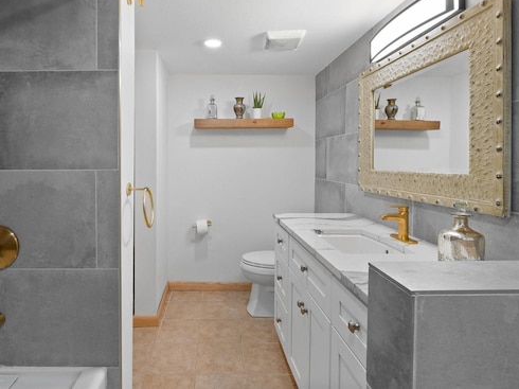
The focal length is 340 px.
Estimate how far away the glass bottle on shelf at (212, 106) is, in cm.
344.9
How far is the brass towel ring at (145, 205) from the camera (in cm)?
144.6
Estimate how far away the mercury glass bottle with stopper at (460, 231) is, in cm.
114.7
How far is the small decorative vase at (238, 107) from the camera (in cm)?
344.1
